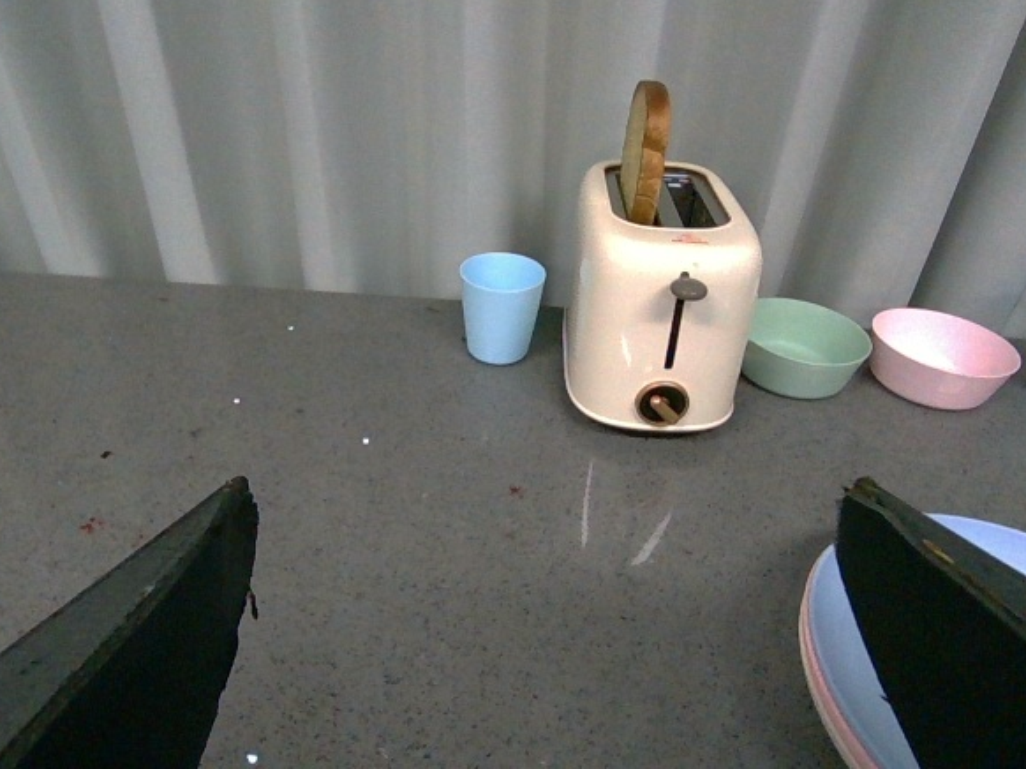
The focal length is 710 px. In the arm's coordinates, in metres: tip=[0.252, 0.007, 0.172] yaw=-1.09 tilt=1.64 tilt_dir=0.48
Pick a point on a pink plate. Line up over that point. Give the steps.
Pink plate: at (820, 681)
Spot straight below the gripper: below the image
Offset right in the image ≈ 0.166 m
Offset up in the image ≈ 0.157 m
Image right, in the arm's axes = (cos(yaw), sin(yaw)) = (cos(-1.09), sin(-1.09)) = (0.462, -0.887)
Image up, in the arm's axes = (-sin(yaw), cos(yaw)) = (0.887, 0.462)
Move = offset right * image right + offset up * image up = 0.166 * (0.462, -0.887) + 0.157 * (0.887, 0.462) = (0.216, -0.075) m
Goal = tip + move = (0.252, 0.007) + (0.216, -0.075) = (0.468, -0.068) m
Distance to move = sqrt(0.216^2 + (-0.075)^2) = 0.229 m
Lined up before the move (within 0.02 m)? 0.229 >= 0.02, so no
